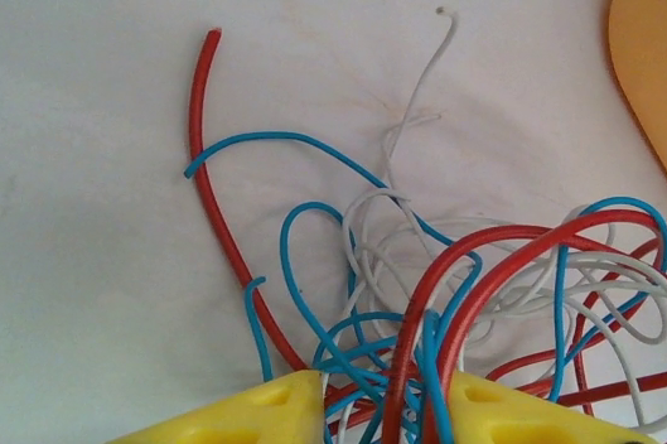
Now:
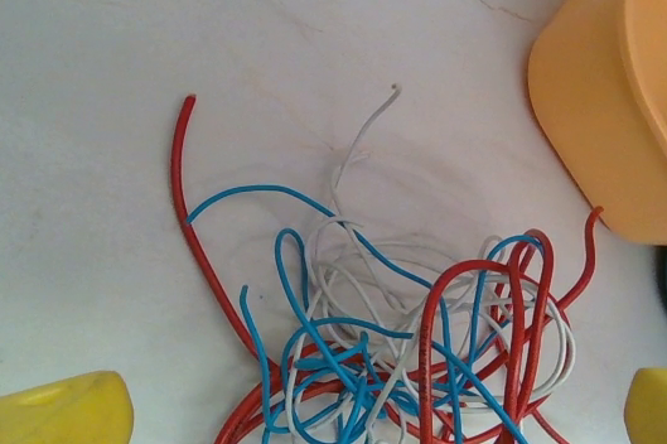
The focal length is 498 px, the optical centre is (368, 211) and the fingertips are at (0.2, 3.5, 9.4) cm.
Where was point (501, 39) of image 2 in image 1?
out of view
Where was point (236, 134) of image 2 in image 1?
[269, 81]
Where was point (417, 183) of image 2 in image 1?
[483, 150]
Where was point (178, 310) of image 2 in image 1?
[192, 299]
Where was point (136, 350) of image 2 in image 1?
[141, 360]
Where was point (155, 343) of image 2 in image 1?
[164, 348]
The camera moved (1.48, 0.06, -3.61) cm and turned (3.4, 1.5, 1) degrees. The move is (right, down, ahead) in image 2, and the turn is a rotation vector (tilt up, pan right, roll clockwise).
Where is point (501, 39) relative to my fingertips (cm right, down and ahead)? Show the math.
Match in image 1: out of view, so can't triangulate
Estimated depth ≈ 25.6 cm
Right of the camera = (x − centre x) × depth ÷ focal length = (501 − 368) × 25.6 ÷ 498 = 6.8 cm
Down from the camera = (y − centre y) × depth ÷ focal length = (39 − 211) × 25.6 ÷ 498 = -8.8 cm
Offset = (right, down, depth) − fingertips = (6.8, -8.8, 25.6) − (0.2, 3.5, 9.4) = (6.6, -12.3, 16.2) cm
Is that point where the fingertips would close? no
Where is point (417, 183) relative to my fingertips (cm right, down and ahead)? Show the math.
Match in image 1: (483, 150)
Lens distortion: small
Corrected for the turn = (483, 150) rotated by (-3.4, -1.5, -1) degrees = (468, 178)
Disparity in x = 468 − 417 = 51 px
Pixels from centre = 468 − 368 = 100 px
Depth = (focal length × move right − pixels from centre × move ahead) ÷ disparity = (498 × 1.48 − 100 × (-3.61)) ÷ 51 = (737.04 − (-361)) ÷ 51 = 1098.04 ÷ 51 = 21.5 cm
Right of the camera = (x − centre x) × depth ÷ focal length = (417 − 368) × 21.5 ÷ 498 = 2.1 cm
Down from the camera = (y − centre y) × depth ÷ focal length = (183 − 211) × 21.5 ÷ 498 = -1.2 cm
Offset = (right, down, depth) − fingertips = (2.1, -1.2, 21.5) − (0.2, 3.5, 9.4) = (1.9, -4.7, 12.1) cm
Is that point where the fingertips would close? no
